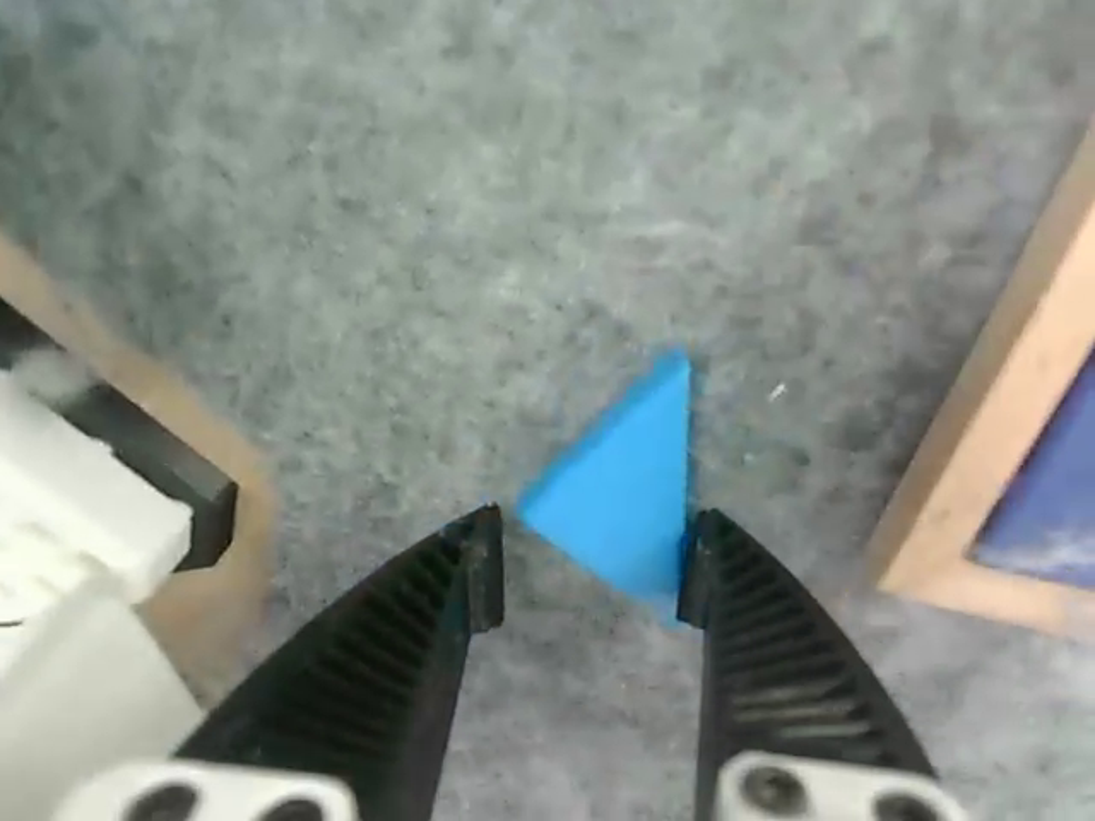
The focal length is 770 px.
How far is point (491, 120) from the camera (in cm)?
10.0
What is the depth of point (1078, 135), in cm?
9.9
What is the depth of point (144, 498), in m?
0.120
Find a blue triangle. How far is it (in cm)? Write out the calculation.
Position in the image: (609, 500)
Endpoints: (549, 469), (689, 481)
Apparent size = sqrt((689 - 549)^2 + (481 - 469)^2) = 141 px
Physical size ≈ 2.2 cm
Depth = focal length * physical size / apparent size = 770 * 2.2 / 141 = 12.0 cm
